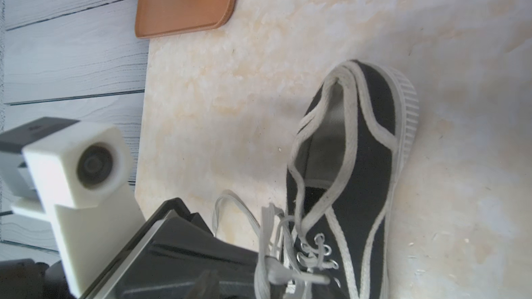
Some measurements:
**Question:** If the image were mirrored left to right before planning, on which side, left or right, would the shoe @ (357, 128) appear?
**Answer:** left

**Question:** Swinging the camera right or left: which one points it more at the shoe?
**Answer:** right

